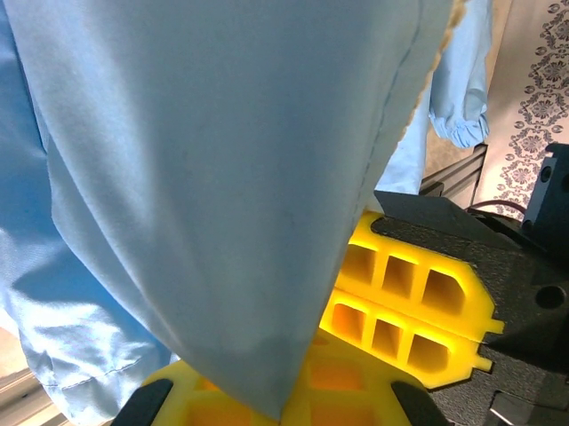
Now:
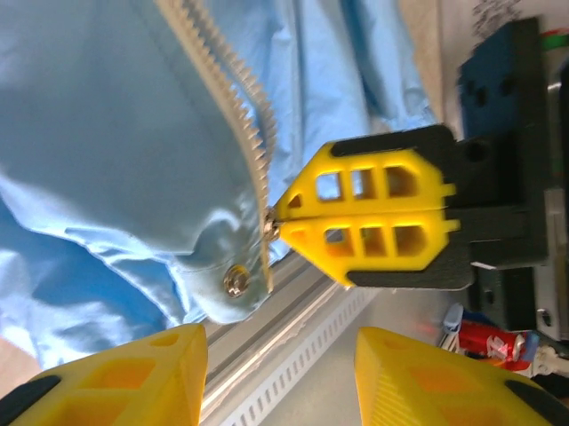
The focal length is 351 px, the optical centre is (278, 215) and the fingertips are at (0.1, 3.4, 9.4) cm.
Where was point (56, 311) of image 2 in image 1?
[40, 306]
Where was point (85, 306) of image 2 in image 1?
[76, 306]
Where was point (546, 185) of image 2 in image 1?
out of view
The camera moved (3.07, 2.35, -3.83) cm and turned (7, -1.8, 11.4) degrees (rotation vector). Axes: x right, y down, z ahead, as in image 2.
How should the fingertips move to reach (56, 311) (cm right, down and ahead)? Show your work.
In image 1: (40, 306)
Lens distortion: small
Corrected for the turn = (40, 306) rotated by (-7, 1.8, -11.4) degrees = (72, 397)
Shift in y = 397 − 311 = 86 px
Pixels from centre = 397 − 215 = 182 px
Depth = (focal length × move down − pixels from centre × move ahead) ÷ shift = (351 × 2.35 − 182 × (-3.83)) ÷ 86 = (824.85 − (-697.06)) ÷ 86 = 1521.91 ÷ 86 = 17.7 cm
Right of the camera ≈ -11.4 cm
Down from the camera ≈ 4.9 cm
Offset = (right, down, depth) − fingertips = (-11.4, 4.9, 17.7) − (0.1, 3.4, 9.4) = (-11.5, 1.5, 8.3) cm
Between the fingers? no
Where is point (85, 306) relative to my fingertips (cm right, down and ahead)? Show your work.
In image 1: (76, 306)
Lens distortion: small
Corrected for the turn = (76, 306) rotated by (-7, 1.8, -11.4) degrees = (108, 390)
Shift in y = 390 − 306 = 84 px
Pixels from centre = 390 − 215 = 175 px
Depth = (focal length × move down − pixels from centre × move ahead) ÷ shift = (351 × 2.35 − 175 × (-3.83)) ÷ 84 = (824.85 − (-670.25)) ÷ 84 = 1495.1 ÷ 84 = 17.8 cm
Right of the camera ≈ -9.9 cm
Down from the camera ≈ 4.7 cm
Offset = (right, down, depth) − fingertips = (-9.9, 4.7, 17.8) − (0.1, 3.4, 9.4) = (-10.0, 1.3, 8.4) cm
Between the fingers? no
